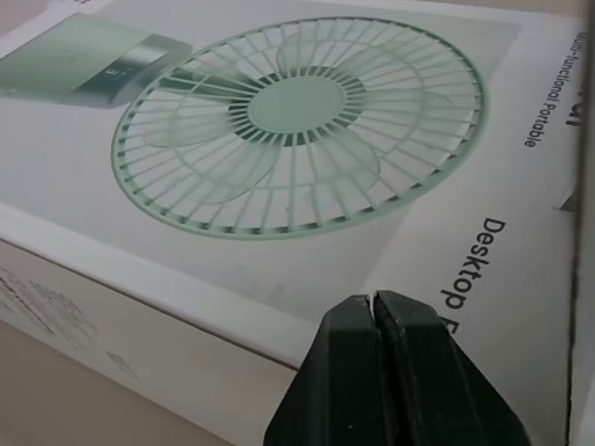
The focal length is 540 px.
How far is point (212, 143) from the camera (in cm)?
14.2
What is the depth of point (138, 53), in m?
0.180
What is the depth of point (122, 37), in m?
0.190
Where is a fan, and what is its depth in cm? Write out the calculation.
Position in the image: (300, 128)
Edge pixels: (112, 162), (484, 94)
Apparent size = √((484 − 112)² + (162 − 94)²) = 378 px
Physical size ≈ 10.1 cm
Depth = focal length × physical size / apparent size = 540 × 10.1 / 378 = 14.4 cm
